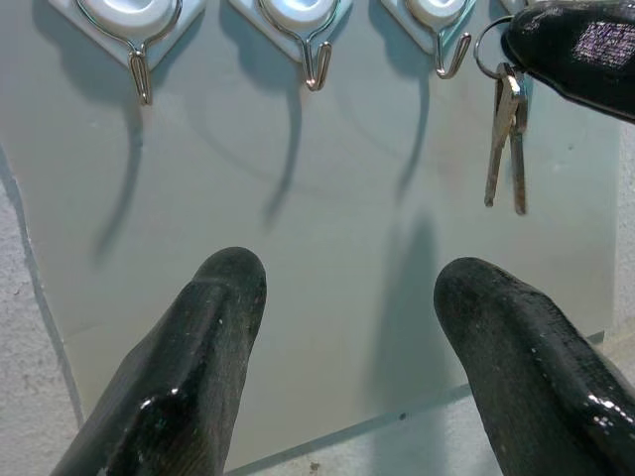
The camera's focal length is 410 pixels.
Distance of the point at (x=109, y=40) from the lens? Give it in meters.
0.136 m

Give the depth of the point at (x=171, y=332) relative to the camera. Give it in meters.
0.065 m

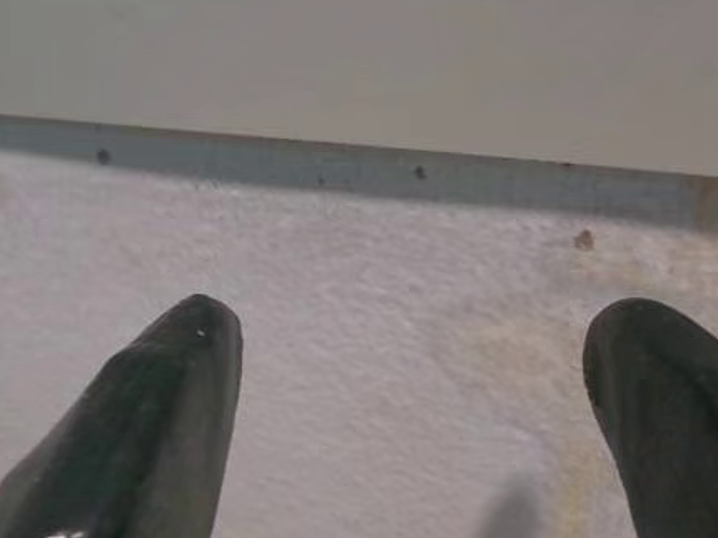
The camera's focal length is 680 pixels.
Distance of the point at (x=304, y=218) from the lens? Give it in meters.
0.150 m

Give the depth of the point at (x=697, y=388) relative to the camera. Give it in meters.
0.072 m

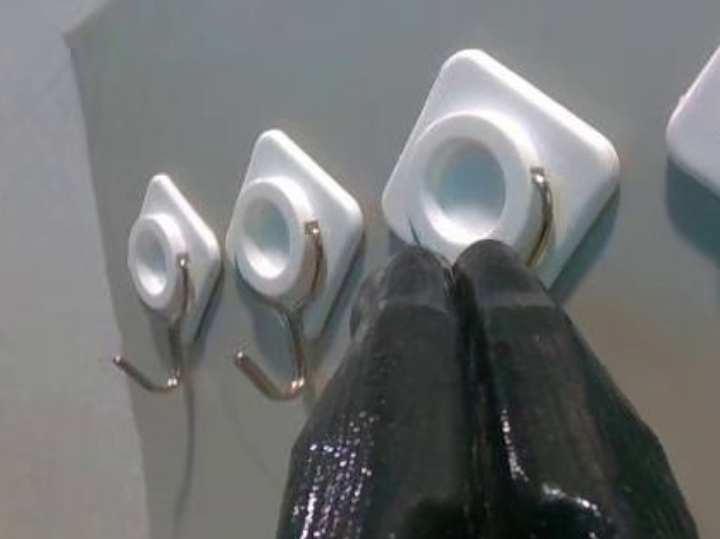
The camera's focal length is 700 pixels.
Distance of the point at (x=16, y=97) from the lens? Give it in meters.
0.322 m

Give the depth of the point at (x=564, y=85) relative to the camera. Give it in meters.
0.118 m

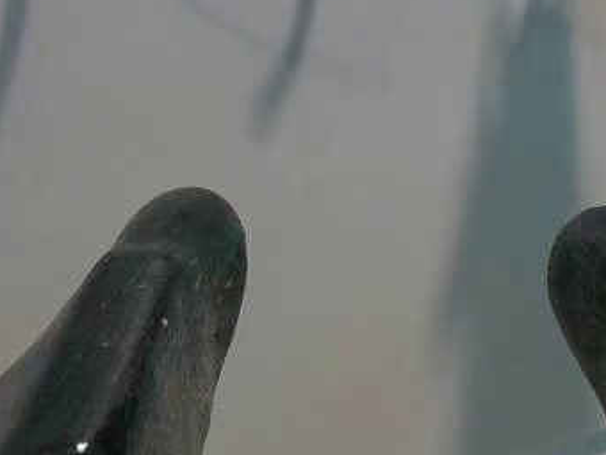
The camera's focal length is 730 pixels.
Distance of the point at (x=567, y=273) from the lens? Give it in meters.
0.097 m

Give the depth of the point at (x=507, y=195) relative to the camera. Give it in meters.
0.190 m

